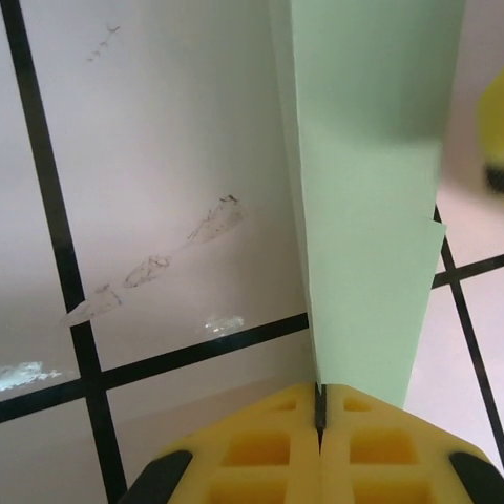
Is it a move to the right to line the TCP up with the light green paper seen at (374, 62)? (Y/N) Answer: Y
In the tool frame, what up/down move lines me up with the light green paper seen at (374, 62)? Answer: It's 0.07 m up.
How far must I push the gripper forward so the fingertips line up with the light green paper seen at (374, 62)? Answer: Around 0.08 m to go.
